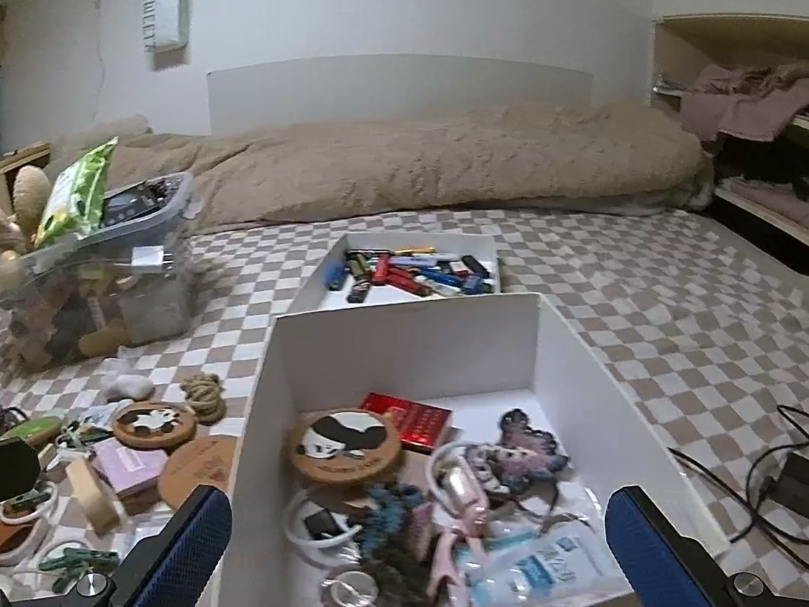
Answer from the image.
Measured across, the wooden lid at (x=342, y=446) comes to 9.4 cm.
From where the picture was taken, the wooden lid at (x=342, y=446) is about 36.7 cm away.
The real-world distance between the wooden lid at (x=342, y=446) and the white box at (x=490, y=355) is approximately 17.8 cm.
